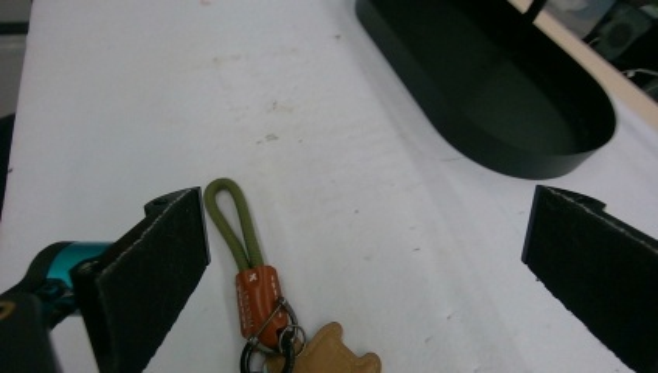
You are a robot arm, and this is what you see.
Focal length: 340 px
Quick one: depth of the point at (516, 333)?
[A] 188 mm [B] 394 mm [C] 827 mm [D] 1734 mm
[A]
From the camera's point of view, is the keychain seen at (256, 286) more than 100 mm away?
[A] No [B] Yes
[B]
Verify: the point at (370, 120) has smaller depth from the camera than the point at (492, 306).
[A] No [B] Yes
[A]
